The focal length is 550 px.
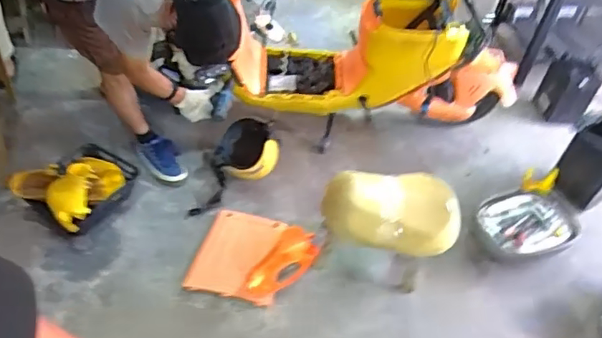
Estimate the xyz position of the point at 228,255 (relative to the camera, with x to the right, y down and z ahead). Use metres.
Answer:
(-0.234, 0.281, 1.780)

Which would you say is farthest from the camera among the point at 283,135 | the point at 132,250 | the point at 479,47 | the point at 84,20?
the point at 283,135

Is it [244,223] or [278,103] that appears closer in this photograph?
[244,223]

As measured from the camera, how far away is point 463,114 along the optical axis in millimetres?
2160

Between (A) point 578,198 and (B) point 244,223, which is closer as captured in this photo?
(B) point 244,223

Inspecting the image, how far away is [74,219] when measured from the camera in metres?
1.672

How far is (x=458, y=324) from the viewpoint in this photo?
1.723 metres

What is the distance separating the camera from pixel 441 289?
5.861 ft

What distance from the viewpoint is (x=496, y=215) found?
1941 mm

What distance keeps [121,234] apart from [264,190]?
52.2cm

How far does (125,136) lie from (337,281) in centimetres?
106.4

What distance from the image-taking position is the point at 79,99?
7.575ft

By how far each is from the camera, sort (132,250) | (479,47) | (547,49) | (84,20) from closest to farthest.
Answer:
(84,20) → (132,250) → (479,47) → (547,49)

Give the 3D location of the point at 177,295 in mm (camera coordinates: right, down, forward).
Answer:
(-381, 390, 1686)

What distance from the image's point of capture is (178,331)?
162.3 centimetres

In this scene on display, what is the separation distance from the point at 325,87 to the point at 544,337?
1144 mm

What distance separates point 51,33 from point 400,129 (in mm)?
1679

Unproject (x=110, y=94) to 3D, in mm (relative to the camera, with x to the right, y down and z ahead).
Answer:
(-657, -256, 1888)

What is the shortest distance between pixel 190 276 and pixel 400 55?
103.3 centimetres

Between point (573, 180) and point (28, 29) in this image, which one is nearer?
point (573, 180)

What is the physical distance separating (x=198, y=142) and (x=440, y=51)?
1.004m

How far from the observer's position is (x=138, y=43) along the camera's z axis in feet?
5.020

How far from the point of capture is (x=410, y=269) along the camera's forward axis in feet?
5.869
